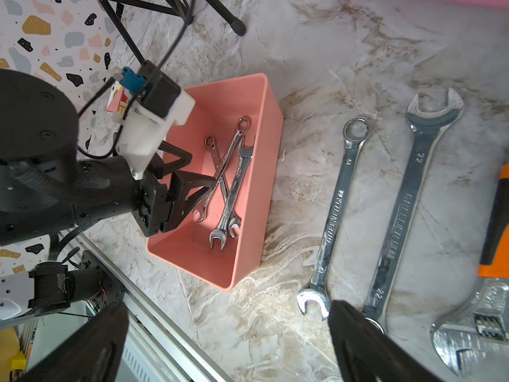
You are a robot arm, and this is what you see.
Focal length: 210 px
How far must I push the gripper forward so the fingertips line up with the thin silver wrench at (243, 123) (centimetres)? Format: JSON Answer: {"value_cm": 28.5}
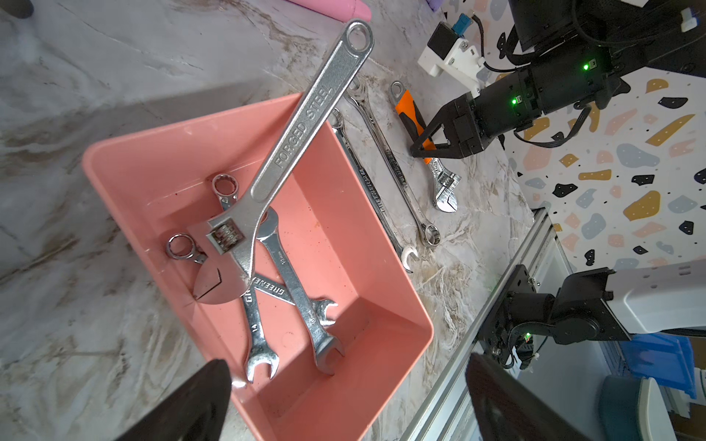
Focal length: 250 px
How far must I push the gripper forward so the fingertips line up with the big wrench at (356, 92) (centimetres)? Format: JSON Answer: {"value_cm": 32.3}
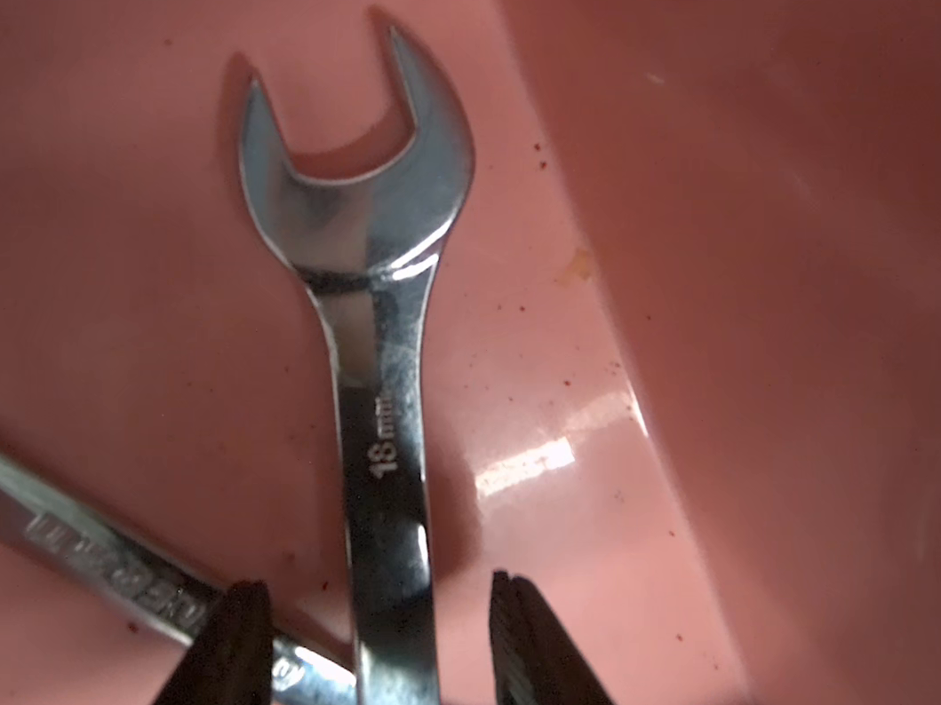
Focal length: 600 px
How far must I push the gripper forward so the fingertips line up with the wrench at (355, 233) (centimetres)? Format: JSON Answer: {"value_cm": 2.2}
